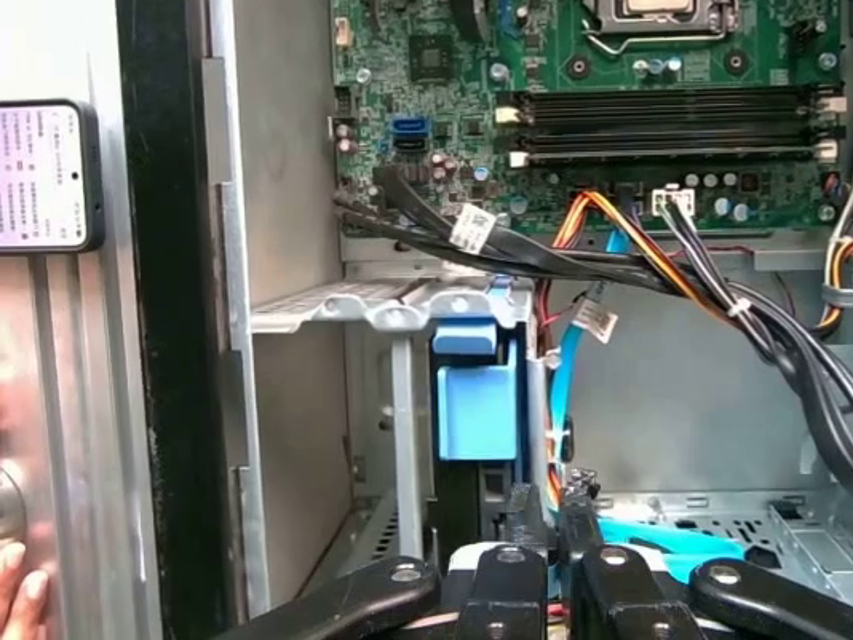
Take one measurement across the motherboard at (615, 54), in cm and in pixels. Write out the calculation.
Actual size ≈ 24.3 cm
Opposite edges: (334, 54), (839, 54)
Apparent size = 839 - 334 = 505 px
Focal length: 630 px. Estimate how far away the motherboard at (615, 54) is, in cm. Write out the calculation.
Depth = focal length × actual size / apparent size = 630 × 24.3 / 505 = 30.3 cm
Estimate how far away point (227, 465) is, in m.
0.166
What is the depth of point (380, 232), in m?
0.263
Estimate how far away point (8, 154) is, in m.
0.324
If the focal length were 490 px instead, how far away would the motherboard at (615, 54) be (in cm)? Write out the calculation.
Depth = focal length × actual size / apparent size = 490 × 24.3 / 505 = 23.6 cm
